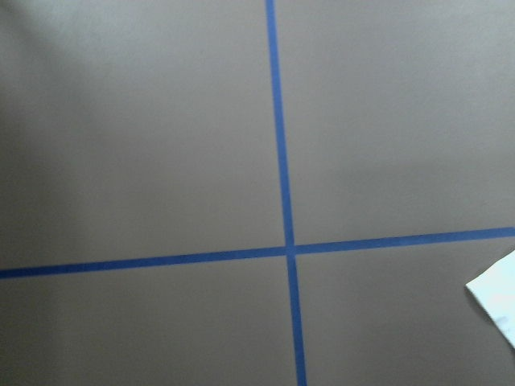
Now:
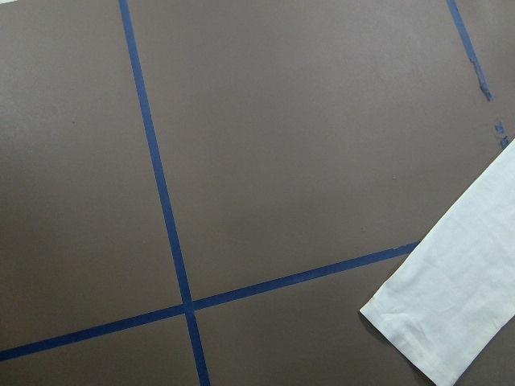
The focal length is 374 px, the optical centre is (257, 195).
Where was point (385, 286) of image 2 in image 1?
[498, 265]
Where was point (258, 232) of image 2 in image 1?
[371, 188]
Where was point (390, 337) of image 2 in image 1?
[495, 317]
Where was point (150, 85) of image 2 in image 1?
[280, 22]
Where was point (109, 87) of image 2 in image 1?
[239, 19]
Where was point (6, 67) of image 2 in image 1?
out of view
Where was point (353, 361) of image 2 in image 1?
[450, 333]
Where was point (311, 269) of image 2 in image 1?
[420, 234]
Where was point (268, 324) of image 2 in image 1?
[368, 281]
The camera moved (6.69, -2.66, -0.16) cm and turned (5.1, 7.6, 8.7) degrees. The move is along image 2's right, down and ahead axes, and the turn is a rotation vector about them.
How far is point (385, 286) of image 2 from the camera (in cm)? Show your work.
In image 1: (498, 265)
Lens distortion: small
Corrected for the turn = (498, 265) rotated by (-5.1, -7.6, -8.7) degrees = (446, 262)
Shift in x = 446 − 385 = 61 px
Pixels from centre = 446 − 257 = 189 px
Depth = (focal length × move right − pixels from centre × move ahead) ÷ shift = (374 × 6.69 − 189 × (-0.16)) ÷ 61 = (2502.06 − (-30.24)) ÷ 61 = 2532.3 ÷ 61 = 41.5 cm
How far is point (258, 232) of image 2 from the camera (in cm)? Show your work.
In image 1: (371, 188)
Lens distortion: small
Corrected for the turn = (371, 188) rotated by (-5.1, -7.6, -8.7) degrees = (319, 208)
Shift in x = 319 − 258 = 61 px
Pixels from centre = 319 − 257 = 62 px
Depth = (focal length × move right − pixels from centre × move ahead) ÷ shift = (374 × 6.69 − 62 × (-0.16)) ÷ 61 = (2502.06 − (-9.92)) ÷ 61 = 2511.98 ÷ 61 = 41.2 cm
